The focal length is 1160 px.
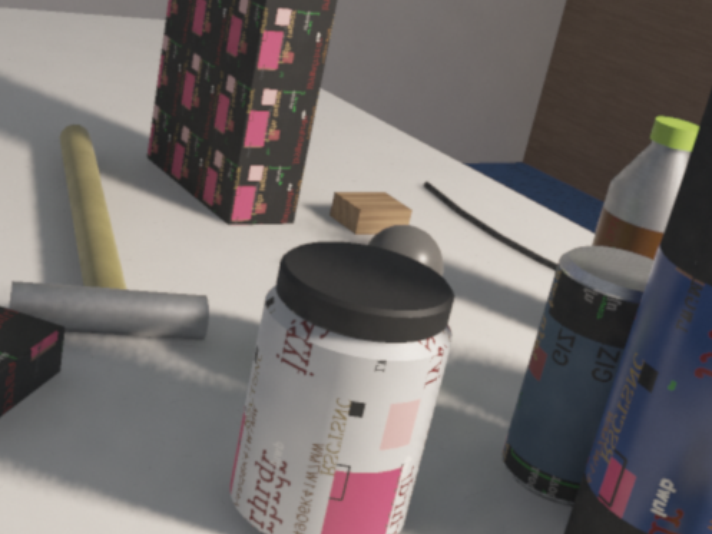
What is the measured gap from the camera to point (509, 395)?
0.70 metres

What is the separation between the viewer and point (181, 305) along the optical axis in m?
0.66

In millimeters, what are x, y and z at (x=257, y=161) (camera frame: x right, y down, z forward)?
(-73, -78, 860)

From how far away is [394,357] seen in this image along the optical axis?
46.9cm

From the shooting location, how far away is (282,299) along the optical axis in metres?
0.48

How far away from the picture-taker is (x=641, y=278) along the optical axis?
1.852 ft

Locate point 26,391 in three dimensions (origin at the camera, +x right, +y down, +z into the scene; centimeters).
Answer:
(-16.5, 6.3, 57.6)

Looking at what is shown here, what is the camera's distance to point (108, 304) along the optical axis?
649mm

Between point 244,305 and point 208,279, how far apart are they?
0.135 feet

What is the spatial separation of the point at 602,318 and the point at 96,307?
0.917 ft

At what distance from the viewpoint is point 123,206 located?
2.830 ft

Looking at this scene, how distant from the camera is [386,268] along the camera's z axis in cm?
50.7

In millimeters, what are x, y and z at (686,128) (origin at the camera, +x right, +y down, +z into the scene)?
(211, -89, 746)

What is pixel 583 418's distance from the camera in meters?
0.57

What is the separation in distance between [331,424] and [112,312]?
0.22 metres
